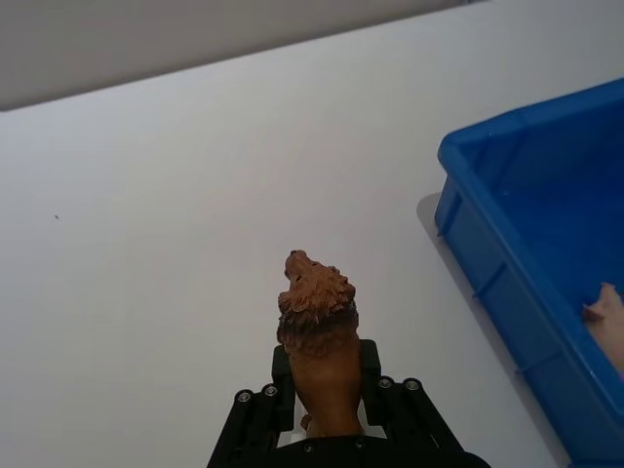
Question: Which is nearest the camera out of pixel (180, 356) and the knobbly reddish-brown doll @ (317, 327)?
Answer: the knobbly reddish-brown doll @ (317, 327)

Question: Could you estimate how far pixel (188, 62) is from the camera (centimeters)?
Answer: 36.4 cm

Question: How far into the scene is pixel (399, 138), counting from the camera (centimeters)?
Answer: 29.5 cm

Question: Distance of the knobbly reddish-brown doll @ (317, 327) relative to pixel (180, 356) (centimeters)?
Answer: 11.0 cm

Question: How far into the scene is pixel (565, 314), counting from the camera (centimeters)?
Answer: 15.1 cm

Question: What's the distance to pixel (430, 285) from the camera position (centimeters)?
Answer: 23.8 cm

